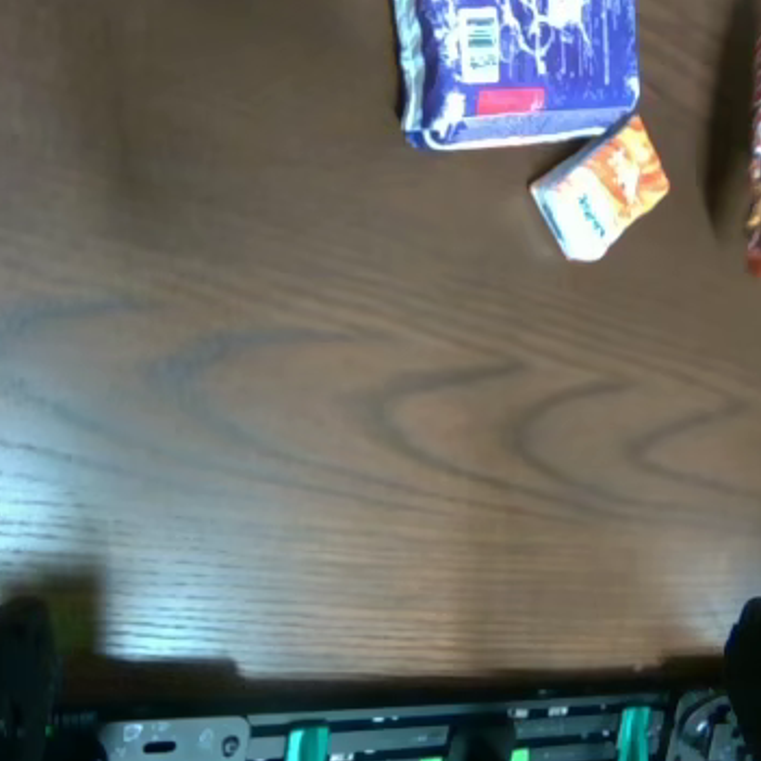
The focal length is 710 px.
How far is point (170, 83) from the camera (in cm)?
33.4
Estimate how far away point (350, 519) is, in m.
0.402
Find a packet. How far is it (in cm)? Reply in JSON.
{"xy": [521, 61], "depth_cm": 34.7}
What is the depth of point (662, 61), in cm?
45.4
